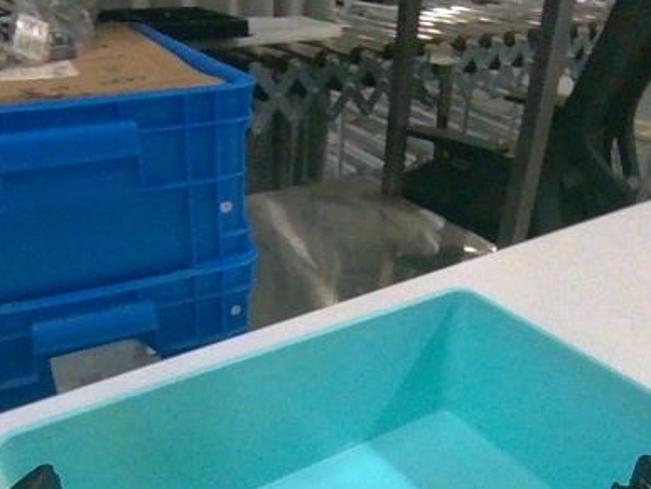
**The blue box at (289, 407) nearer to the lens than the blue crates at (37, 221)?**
yes

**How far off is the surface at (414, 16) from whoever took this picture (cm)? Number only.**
146.6

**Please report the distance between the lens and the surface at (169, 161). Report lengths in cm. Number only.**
55.8

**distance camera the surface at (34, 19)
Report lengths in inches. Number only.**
27.0

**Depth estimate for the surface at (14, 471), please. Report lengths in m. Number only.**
0.306

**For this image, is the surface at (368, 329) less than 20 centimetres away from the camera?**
no

